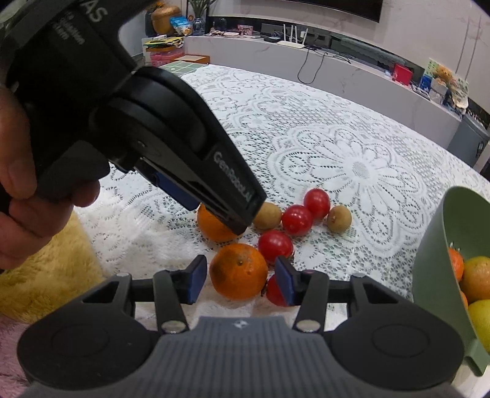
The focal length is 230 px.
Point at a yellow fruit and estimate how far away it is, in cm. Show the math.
Pixel: (268, 219)
Endpoints: (262, 229), (276, 205)
Apparent span = √((276 − 262)² + (229 − 205)²) = 28 px
Physical span ≈ 2.6 cm
Distance = focal length × physical span ÷ apparent span = 230 × 2.6 ÷ 28 = 21.4 cm
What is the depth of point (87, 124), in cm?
6.8
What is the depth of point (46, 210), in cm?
7.6
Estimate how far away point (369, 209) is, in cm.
24.5
